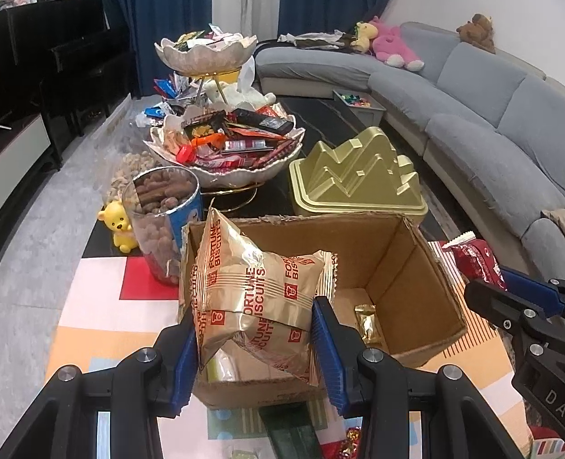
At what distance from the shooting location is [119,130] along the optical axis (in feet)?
1.379

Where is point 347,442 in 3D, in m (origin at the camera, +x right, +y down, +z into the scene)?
(0.075, 0.226, 0.227)

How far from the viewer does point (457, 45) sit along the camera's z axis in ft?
4.604

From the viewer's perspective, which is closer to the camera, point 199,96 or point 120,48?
point 199,96

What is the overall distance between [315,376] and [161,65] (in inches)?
99.88

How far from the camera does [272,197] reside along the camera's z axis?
1.701ft

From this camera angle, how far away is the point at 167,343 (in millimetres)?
78

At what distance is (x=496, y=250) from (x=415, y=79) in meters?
1.320

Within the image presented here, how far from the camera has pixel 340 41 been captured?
1.735 m

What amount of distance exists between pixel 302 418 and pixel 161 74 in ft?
8.336

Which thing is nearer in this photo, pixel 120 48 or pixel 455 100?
pixel 455 100

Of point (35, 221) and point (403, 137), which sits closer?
point (35, 221)

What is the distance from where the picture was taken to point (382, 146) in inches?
13.20

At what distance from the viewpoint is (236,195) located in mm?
509

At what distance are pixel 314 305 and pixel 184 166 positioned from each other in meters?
0.359

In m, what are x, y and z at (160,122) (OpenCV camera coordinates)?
(-0.287, -0.258, 0.583)

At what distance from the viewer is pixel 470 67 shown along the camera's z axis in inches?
51.43

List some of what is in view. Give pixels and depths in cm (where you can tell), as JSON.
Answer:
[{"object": "gold mountain-shaped tin", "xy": [357, 172], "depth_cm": 34.9}, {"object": "colourful patterned mat", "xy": [104, 332], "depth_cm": 29.7}, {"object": "long grey sofa", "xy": [501, 107]}, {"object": "open cardboard box", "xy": [411, 282], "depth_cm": 27.7}, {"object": "yellow bear figurine", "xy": [118, 226], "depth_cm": 36.4}, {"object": "dark green bar", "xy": [294, 440], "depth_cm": 23.1}]
